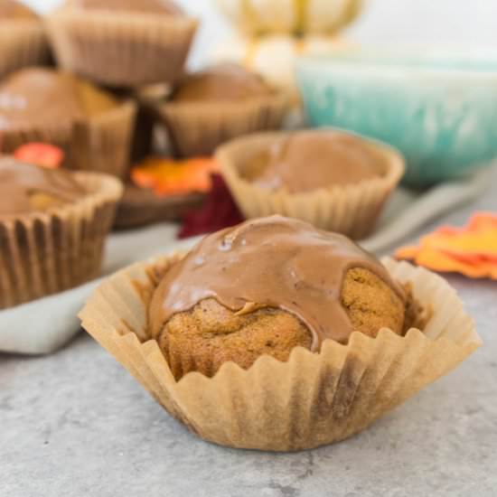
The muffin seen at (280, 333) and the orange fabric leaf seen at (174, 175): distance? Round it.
The distance is about 26 cm.
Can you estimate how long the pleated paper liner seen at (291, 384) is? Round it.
Looks like 10 cm.
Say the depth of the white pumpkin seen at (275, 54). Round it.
The depth is 60 cm.
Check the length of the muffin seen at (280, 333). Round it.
Somewhere around 10 cm.
